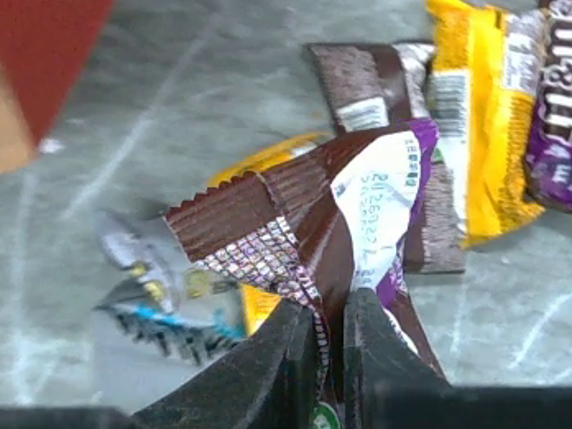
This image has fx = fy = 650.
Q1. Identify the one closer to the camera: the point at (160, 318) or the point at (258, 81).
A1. point at (160, 318)

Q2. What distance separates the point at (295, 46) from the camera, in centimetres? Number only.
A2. 30.4

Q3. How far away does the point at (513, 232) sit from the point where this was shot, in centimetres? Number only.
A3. 31.6

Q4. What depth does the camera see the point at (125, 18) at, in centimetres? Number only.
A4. 29.7

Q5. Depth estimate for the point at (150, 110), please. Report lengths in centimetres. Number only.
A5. 29.9

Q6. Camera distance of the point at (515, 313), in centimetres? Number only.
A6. 31.8

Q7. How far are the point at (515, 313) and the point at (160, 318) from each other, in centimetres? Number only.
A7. 17.5

